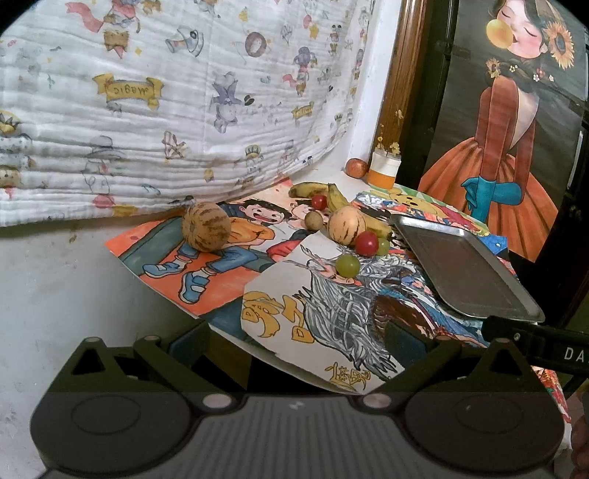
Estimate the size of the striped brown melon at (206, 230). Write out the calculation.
Physical size ≈ 4.9 cm
Edge pixels: (206, 202), (206, 251)
Apparent size = 251 - 202 = 49 px
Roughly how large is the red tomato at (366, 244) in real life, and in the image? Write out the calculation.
Physical size ≈ 3.2 cm
Edge pixels: (364, 256), (369, 231)
Apparent size = √((369 - 364)² + (256 - 231)²) = 25 px
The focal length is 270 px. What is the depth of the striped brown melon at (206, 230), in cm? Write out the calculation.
Depth = focal length × physical size / apparent size = 270 × 4.9 / 49 = 27.0 cm
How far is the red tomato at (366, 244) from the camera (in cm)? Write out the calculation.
Depth = focal length × physical size / apparent size = 270 × 3.2 / 25 = 34.6 cm
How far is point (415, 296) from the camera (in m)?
0.271
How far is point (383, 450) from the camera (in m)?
0.041
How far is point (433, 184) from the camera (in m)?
0.926
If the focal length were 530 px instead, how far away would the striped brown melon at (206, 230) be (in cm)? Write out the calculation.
Depth = focal length × physical size / apparent size = 530 × 4.9 / 49 = 53.0 cm
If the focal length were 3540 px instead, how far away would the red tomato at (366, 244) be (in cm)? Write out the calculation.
Depth = focal length × physical size / apparent size = 3540 × 3.2 / 25 = 453.1 cm
